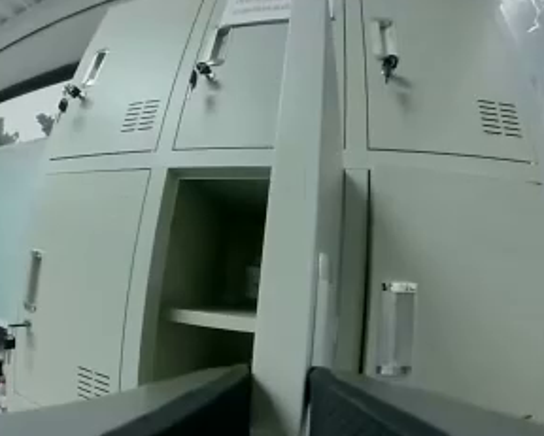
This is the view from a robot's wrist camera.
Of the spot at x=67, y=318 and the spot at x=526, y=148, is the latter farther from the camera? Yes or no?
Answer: no
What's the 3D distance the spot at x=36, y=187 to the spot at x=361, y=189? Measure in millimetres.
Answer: 590 mm
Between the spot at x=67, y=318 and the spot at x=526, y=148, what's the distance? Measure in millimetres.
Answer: 751 mm
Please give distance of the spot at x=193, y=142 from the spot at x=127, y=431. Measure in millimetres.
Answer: 417 mm
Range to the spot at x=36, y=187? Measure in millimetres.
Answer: 474 mm
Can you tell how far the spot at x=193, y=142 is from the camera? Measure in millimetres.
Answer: 424 mm
